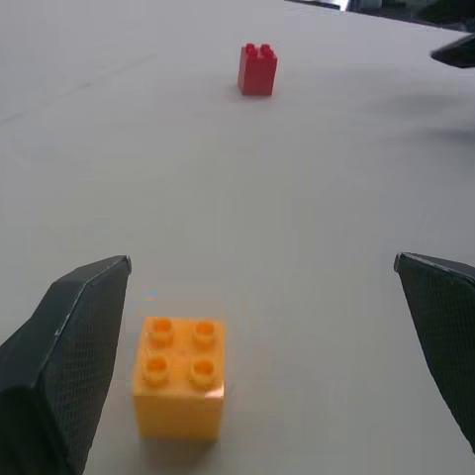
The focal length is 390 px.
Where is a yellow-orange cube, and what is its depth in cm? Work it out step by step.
Location: (178, 376)
Edge pixels: (177, 438), (181, 318)
Span in the image = √((181 − 177)² + (438 − 318)²) = 120 px
Real span ≈ 4.3 cm
Distance = focal length × real span / span in the image = 390 × 4.3 / 120 = 14.0 cm
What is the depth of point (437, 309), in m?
0.082
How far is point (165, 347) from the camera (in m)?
0.139
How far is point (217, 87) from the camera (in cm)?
37.8
